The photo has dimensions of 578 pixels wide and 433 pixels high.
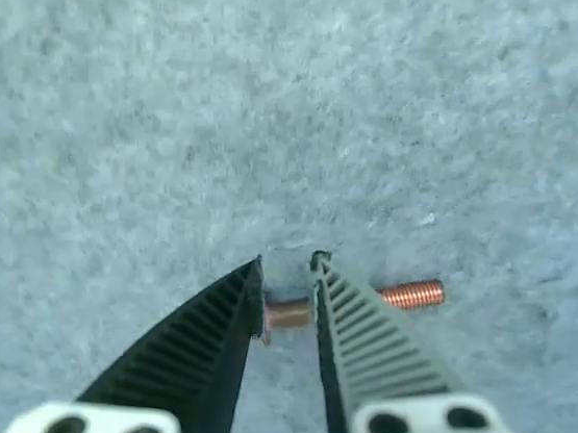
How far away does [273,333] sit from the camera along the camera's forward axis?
19.0 cm

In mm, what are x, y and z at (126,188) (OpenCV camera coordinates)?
(-56, -9, 160)

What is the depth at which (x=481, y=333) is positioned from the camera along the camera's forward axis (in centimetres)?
18.6

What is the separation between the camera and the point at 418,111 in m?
0.14

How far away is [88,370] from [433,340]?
0.14 meters

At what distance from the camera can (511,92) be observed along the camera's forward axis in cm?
14.2

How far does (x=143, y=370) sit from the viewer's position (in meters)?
0.09

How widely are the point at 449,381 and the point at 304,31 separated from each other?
0.328 feet

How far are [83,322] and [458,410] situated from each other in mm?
158

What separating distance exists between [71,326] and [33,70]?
0.10 meters

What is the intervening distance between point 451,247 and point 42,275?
0.15 metres

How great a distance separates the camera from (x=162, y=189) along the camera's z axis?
160 millimetres

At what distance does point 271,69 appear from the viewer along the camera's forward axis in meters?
0.14

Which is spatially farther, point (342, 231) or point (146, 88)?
point (342, 231)

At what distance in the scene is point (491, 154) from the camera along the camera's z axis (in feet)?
0.49

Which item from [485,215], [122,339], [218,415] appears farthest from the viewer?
[122,339]

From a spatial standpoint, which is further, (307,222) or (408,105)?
(307,222)

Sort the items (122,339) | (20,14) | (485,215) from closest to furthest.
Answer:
1. (20,14)
2. (485,215)
3. (122,339)

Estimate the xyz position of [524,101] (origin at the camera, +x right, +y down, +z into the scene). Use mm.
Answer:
(71, -35, 143)

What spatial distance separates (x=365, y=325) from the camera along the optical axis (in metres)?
0.10

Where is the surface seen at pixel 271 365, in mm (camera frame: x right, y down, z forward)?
(-7, 62, 198)

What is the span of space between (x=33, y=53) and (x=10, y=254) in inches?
3.04
